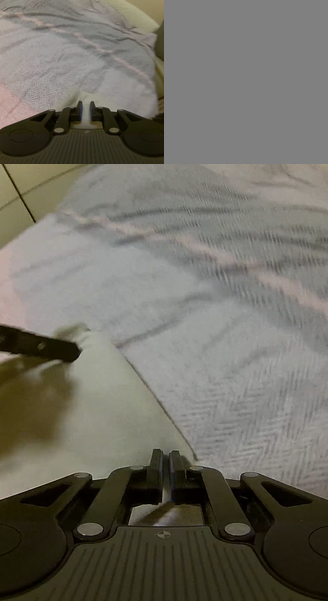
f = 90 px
Prompt: Depth of the grey herringbone blanket near (50, 70) from the viewer?
Response: 18.4 cm

Prompt: Camera distance of the spot at (150, 76)?
Response: 30.0 cm

Prompt: which of the spot at (146, 20) and the spot at (60, 6) does the camera see from farther away
Response: the spot at (146, 20)

Prompt: Which of these is closer to the viewer: the spot at (134, 85) or the spot at (18, 124)?
Response: the spot at (18, 124)

Prompt: How far does the spot at (82, 68) lie from the point of view of this shot?
Response: 21.0 cm

Prompt: Please report the distance between the lens and the spot at (105, 64).
Response: 23.8 cm

Prompt: Tell me how far it is between the spot at (105, 64) and the grey herringbone blanket near (50, 70).
Response: 13.7 cm

